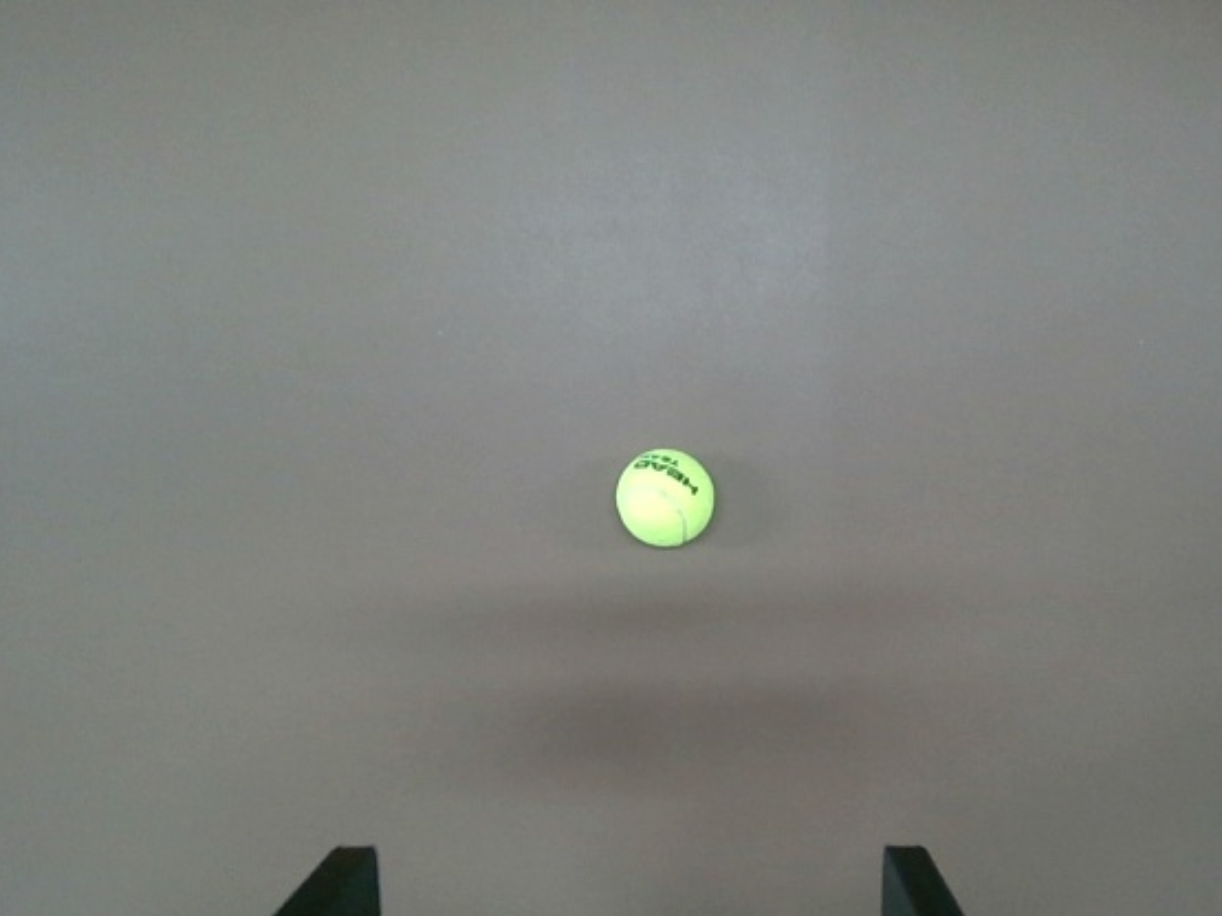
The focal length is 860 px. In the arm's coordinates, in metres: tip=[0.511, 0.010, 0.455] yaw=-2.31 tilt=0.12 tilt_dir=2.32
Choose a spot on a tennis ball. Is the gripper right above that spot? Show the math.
Tennis ball: at (663, 489)
Where the gripper would land: (677, 507)
Offset right in the picture ≈ -0.008 m
Offset up in the picture ≈ 0.012 m
Picture right, in the arm's axes = (cos(yaw), sin(yaw)) = (cos(-2.31), sin(-2.31)) = (-0.674, -0.739)
Picture up, in the arm's axes = (-sin(yaw), cos(yaw)) = (0.739, -0.674)
Move = offset right · picture right + offset up · picture up = -0.008 · (-0.674, -0.739) + 0.012 · (0.739, -0.674) = (0.014, -0.002) m
Goal = tip + move = (0.511, 0.010) + (0.014, -0.002) = (0.525, 0.008) m
Length of the move = √(0.014² + (-0.002)²) = 0.014 m
Lined up (within 0.02 m)? 0.014 < 0.02, so yes
